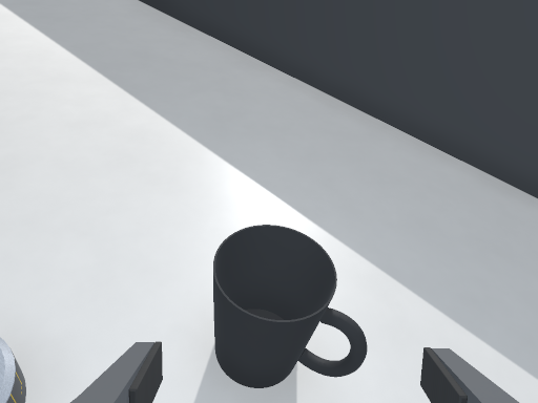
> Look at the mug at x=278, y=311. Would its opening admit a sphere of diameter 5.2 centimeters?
yes
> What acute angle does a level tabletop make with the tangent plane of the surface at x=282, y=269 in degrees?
~86°
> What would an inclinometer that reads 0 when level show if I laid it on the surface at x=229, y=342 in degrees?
~86°
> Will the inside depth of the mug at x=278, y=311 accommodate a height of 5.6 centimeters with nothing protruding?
yes
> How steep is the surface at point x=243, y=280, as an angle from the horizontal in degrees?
~86°
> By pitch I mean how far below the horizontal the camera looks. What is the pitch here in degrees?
~39°
